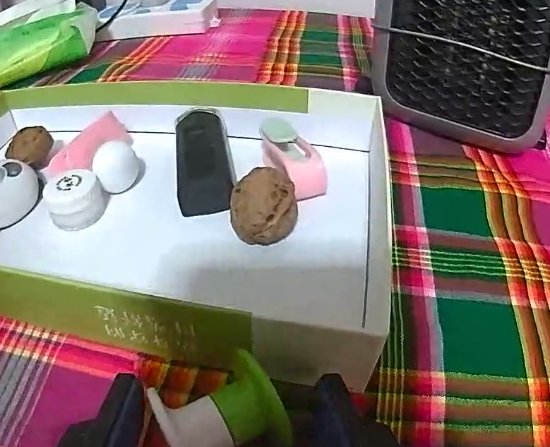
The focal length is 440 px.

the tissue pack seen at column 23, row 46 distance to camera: 34.1 centimeters.
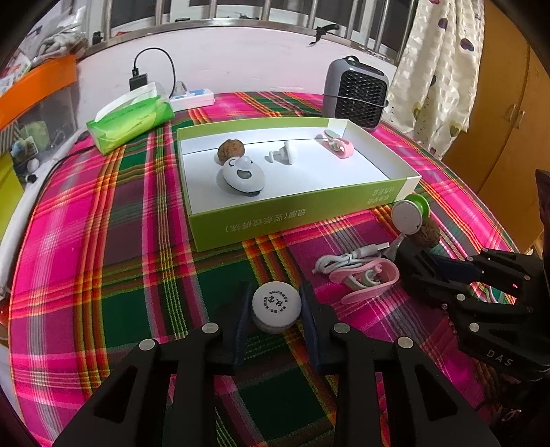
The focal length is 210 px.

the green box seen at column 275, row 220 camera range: 14.8 centimeters.
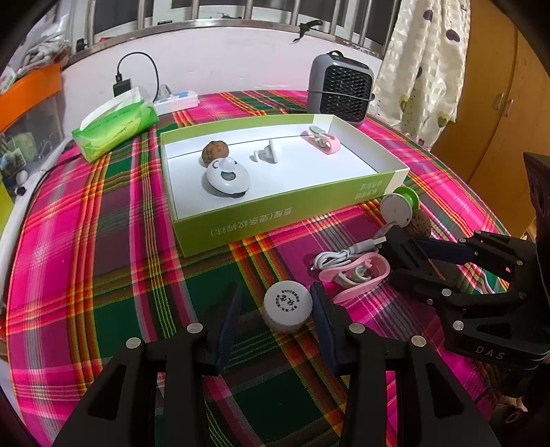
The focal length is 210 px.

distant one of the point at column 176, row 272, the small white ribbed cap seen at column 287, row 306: The point at column 176, row 272.
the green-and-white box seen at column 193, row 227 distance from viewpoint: 11.9 centimeters.
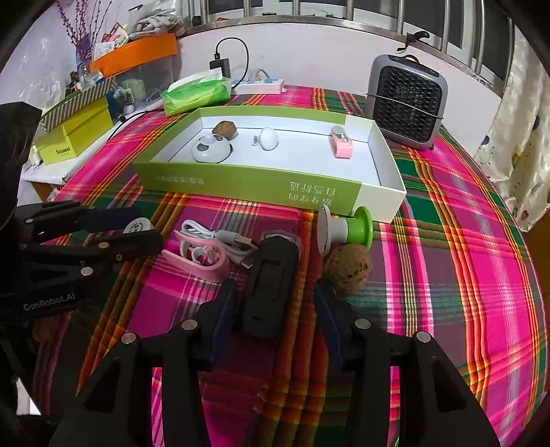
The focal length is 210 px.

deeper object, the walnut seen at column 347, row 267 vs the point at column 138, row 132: The point at column 138, row 132.
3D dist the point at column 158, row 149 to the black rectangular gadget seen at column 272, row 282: 19.2 centimeters.
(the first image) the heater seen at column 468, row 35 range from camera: 21.1 centimeters.
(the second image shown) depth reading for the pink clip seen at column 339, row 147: 24.8 centimeters.
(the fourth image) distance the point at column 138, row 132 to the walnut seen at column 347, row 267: 40.7 centimeters.
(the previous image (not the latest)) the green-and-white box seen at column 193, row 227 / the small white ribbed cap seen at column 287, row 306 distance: 7.1 centimeters.
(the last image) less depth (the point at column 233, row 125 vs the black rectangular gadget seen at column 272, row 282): The black rectangular gadget seen at column 272, row 282.
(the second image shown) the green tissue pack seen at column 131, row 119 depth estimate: 23.3 centimeters.
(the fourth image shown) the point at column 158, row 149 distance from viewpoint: 19.6 centimeters.
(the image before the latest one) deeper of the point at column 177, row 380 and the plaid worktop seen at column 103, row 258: The plaid worktop seen at column 103, row 258.
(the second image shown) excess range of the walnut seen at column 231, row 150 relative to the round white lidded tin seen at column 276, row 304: 8.9 centimeters.
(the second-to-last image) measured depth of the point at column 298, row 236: 16.2 centimeters.
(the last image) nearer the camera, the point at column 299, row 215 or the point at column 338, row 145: The point at column 299, row 215.
